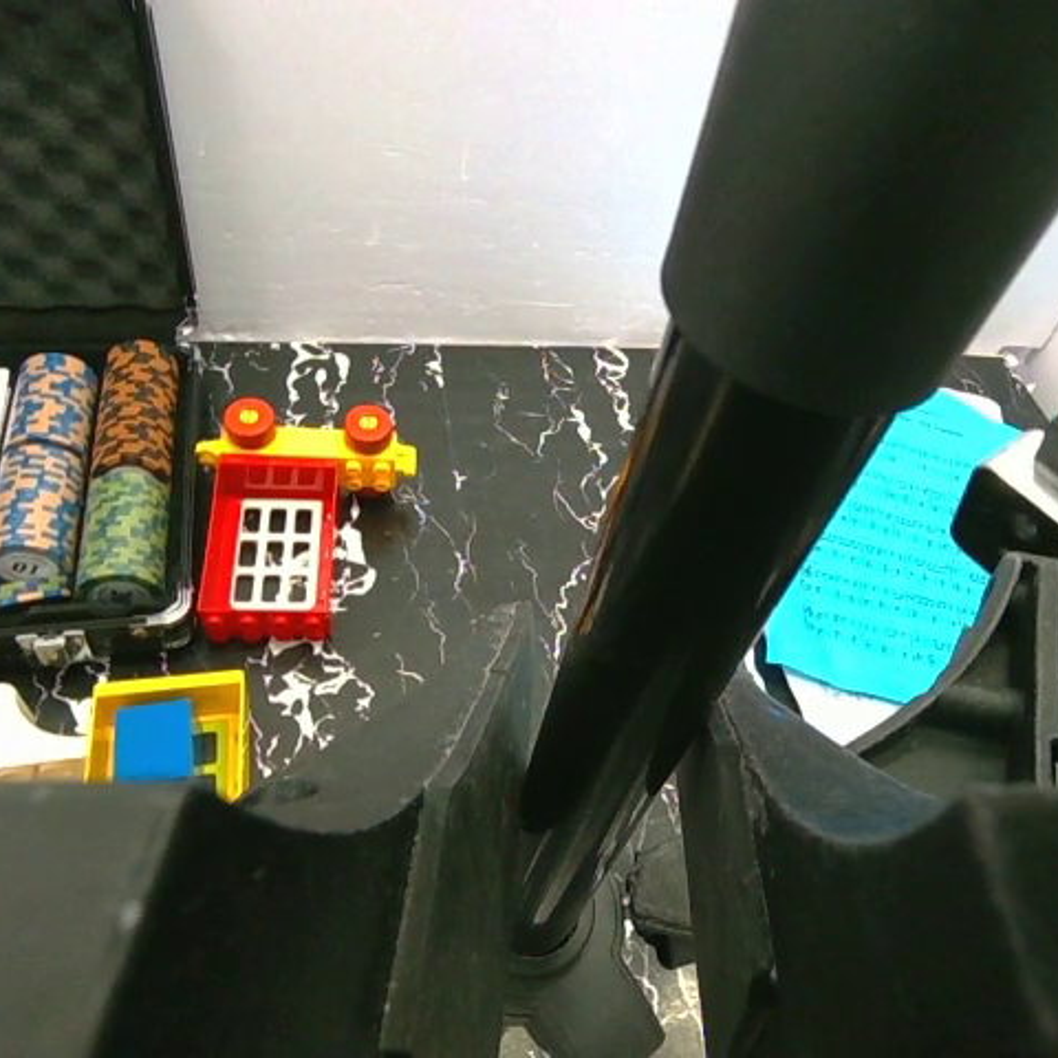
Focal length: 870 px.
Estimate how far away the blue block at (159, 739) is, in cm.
37.3
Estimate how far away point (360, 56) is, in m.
0.48
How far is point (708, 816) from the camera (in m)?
0.07
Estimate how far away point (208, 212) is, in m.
0.52
